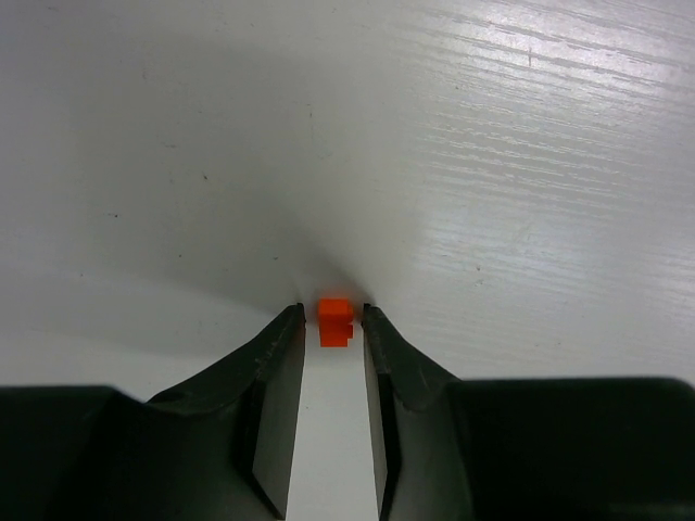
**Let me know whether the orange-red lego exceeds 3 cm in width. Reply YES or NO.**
NO

